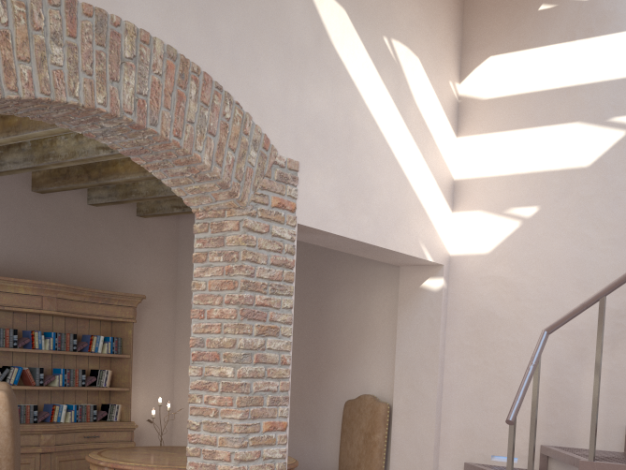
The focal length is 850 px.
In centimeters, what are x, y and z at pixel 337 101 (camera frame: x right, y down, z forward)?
(15, -77, 544)

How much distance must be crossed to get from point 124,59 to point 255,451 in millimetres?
2054

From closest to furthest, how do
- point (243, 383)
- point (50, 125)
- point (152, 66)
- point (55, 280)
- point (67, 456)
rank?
point (152, 66), point (243, 383), point (50, 125), point (67, 456), point (55, 280)

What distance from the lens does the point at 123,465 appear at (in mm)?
5385

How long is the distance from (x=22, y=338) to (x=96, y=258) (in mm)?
1085

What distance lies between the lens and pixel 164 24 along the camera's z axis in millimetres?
4339

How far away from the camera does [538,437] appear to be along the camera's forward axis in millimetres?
5858

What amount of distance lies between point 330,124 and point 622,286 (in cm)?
223

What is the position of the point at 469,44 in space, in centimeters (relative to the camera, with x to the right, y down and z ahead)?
(117, -137, 675)

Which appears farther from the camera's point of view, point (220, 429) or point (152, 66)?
point (220, 429)

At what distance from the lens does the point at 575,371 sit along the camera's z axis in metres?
5.79

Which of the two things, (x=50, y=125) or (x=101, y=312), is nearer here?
(x=50, y=125)

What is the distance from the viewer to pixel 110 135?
435 cm

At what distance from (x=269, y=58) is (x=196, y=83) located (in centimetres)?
63

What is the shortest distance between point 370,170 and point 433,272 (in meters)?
1.18

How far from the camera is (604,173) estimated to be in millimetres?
5943

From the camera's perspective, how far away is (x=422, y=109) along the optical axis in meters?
6.28

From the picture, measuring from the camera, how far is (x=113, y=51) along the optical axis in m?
4.06

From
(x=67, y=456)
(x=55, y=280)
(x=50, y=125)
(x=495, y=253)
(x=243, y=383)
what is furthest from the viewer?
(x=55, y=280)

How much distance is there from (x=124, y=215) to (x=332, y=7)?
318 cm

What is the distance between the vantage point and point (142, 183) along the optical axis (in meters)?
7.13

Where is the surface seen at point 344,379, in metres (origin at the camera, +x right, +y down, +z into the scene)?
(0.26, 1.17, 6.94)

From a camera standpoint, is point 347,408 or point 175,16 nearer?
point 175,16
